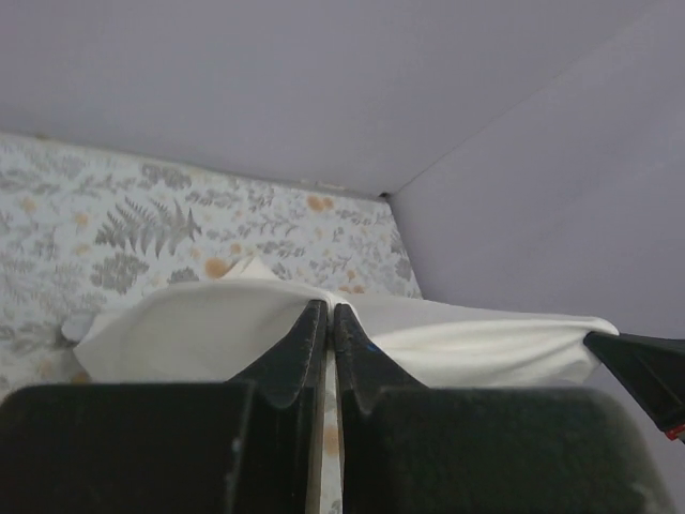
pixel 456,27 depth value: 625mm
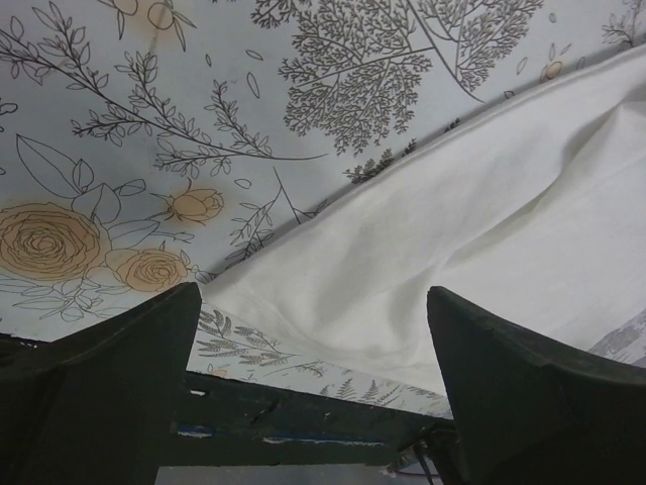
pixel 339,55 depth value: 132mm
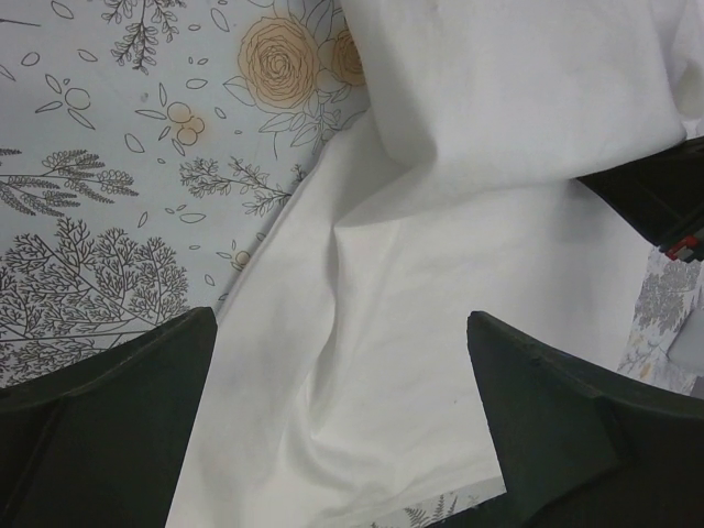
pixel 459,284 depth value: 300mm
